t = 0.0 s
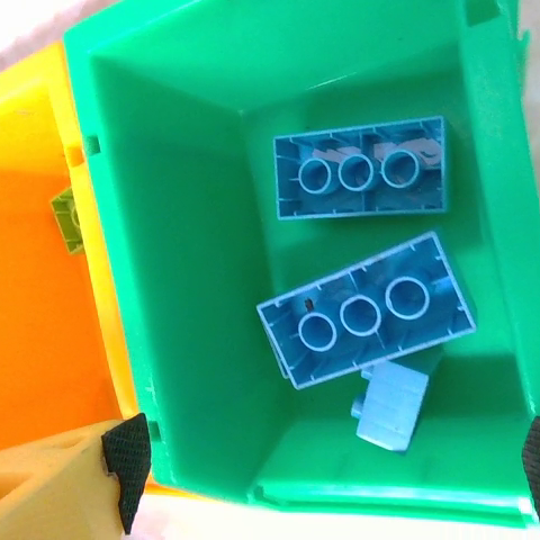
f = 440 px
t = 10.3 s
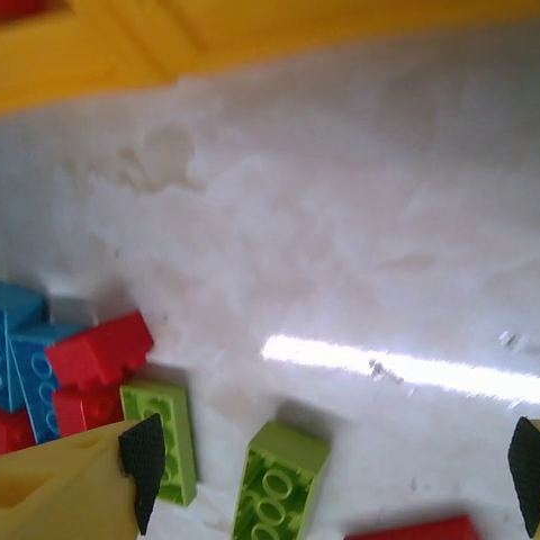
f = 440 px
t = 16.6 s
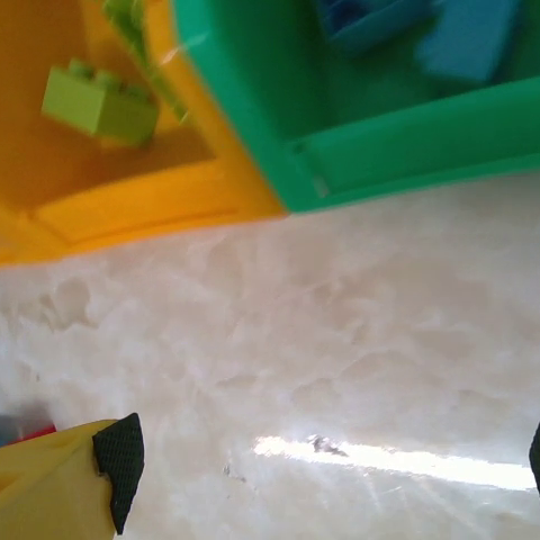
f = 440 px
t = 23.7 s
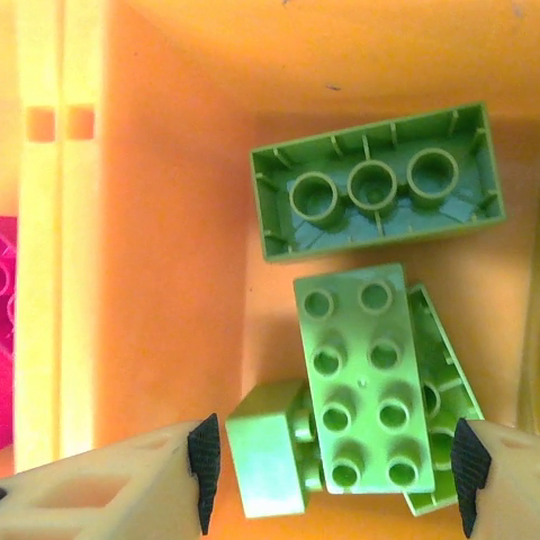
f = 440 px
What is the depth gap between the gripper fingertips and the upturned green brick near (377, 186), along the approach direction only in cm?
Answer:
5.5
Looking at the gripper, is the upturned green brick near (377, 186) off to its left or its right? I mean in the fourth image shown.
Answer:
right
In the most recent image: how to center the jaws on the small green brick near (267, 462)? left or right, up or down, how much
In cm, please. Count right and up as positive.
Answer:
[-2.0, -3.4]
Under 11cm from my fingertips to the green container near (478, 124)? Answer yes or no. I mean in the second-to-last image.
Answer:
yes
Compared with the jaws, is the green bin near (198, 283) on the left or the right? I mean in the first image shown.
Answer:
left
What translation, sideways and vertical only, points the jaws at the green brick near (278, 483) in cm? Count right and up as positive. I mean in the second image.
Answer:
[-2.4, -9.2]
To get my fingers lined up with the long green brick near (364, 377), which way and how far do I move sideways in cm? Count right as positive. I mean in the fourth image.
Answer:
+0.8
